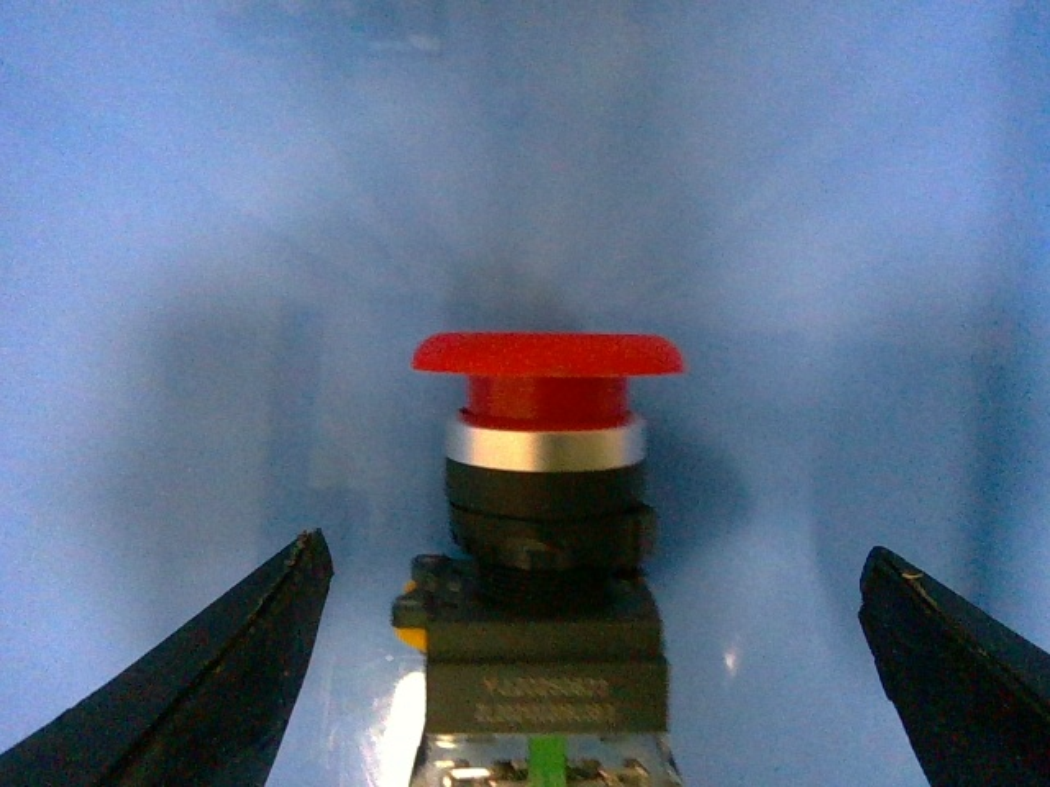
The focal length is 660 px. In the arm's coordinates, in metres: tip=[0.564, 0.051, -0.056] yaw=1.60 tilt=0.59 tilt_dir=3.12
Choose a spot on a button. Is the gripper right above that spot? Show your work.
Button: pixel (547, 543)
Where the gripper would land: (581, 541)
Gap right in the image ≈ -0.006 m
Gap up in the image ≈ 0.001 m
Image right, in the arm's axes = (cos(yaw), sin(yaw)) = (cos(1.60), sin(1.60)) = (-0.029, 1.000)
Image up, in the arm's axes = (-sin(yaw), cos(yaw)) = (-1.000, -0.029)
Move = gap right × image right + gap up × image up = -0.006 × (-0.029, 1.000) + 0.001 × (-1.000, -0.029) = (-0.001, -0.006) m
Goal = tip + move = (0.564, 0.051) + (-0.001, -0.006) = (0.563, 0.045) m
Length of the move = √((-0.001)² + (-0.006)²) = 0.006 m
Lined up (within 0.02 m)? 0.006 < 0.02, so yes
